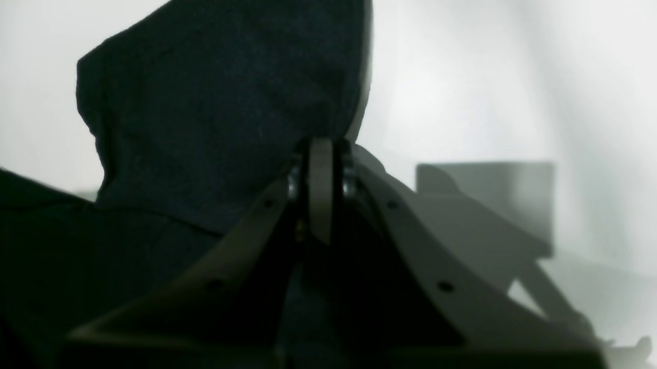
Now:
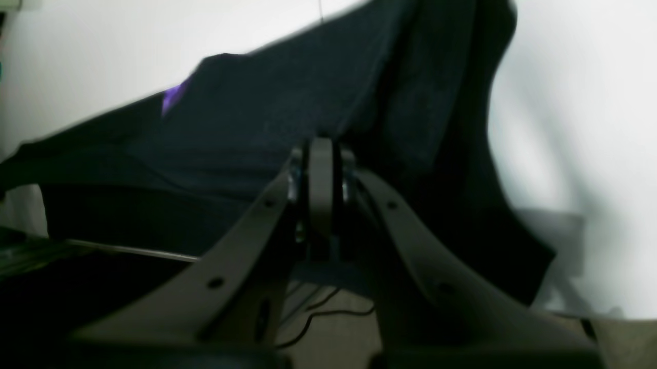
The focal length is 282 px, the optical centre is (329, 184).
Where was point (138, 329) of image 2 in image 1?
on the gripper
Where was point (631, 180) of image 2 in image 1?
out of view
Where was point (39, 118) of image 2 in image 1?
out of view
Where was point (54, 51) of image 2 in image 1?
out of view
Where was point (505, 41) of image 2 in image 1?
out of view
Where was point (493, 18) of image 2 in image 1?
out of view
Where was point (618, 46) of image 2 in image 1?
out of view
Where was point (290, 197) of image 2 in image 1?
on the gripper
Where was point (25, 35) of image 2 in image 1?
out of view
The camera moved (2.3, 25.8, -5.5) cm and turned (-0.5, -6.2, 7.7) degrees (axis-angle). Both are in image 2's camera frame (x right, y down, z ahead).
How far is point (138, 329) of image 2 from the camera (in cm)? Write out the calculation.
Same point in image 1: it moves with the camera, so can't triangulate
Depth by eye ≈ 4.6 cm
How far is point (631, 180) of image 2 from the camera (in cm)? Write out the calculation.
Same point in image 1: out of view, so can't triangulate
Depth by eye ≈ 13.2 cm
